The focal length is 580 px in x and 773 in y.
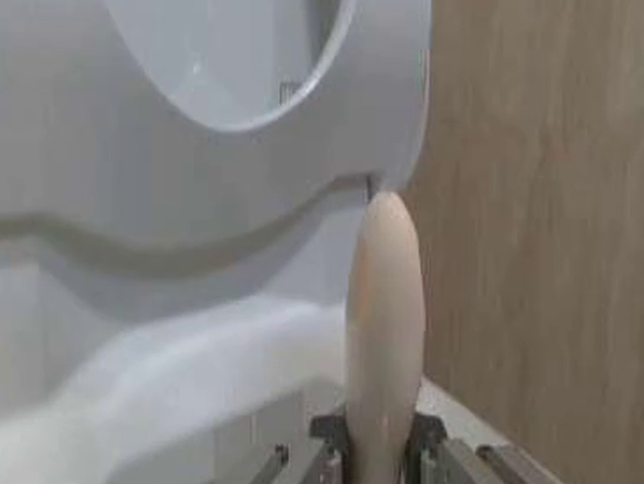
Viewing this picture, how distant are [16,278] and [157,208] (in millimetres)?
80

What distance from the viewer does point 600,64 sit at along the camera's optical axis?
668 mm

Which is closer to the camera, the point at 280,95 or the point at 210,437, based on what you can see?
the point at 210,437

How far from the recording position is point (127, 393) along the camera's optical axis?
362 mm

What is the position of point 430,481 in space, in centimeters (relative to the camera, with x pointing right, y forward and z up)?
(3.2, 16.6, -5.3)

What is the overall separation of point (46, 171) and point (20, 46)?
50 millimetres

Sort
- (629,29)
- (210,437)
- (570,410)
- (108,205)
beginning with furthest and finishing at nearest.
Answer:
(570,410) → (629,29) → (210,437) → (108,205)

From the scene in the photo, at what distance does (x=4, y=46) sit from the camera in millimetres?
274

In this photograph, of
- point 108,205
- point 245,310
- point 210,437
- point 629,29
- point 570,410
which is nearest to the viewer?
point 108,205

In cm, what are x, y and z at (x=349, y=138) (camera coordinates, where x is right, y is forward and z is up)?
(2.1, 43.9, 6.0)

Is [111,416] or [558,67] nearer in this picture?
[111,416]

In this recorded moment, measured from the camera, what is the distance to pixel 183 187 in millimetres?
359

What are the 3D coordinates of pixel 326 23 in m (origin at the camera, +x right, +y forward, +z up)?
(0.004, 0.432, 0.123)

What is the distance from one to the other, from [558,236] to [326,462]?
0.643m

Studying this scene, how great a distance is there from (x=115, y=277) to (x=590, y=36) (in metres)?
0.584

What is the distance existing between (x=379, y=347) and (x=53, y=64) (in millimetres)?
211

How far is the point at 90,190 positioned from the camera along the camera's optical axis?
1.067ft

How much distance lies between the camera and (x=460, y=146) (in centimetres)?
81.0

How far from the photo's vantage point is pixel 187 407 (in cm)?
37.7

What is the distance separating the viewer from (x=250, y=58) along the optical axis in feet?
1.432

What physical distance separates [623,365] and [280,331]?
18.74 inches

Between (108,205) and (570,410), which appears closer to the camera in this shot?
(108,205)

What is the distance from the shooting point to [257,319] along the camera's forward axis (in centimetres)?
43.8
